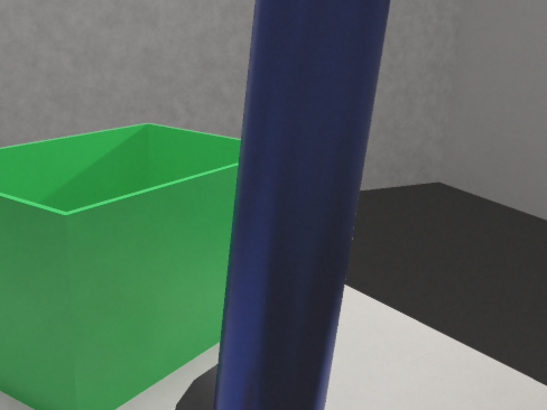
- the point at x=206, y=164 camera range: 0.928 meters
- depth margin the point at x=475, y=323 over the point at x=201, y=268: 1.509 meters
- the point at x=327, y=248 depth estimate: 0.317 meters
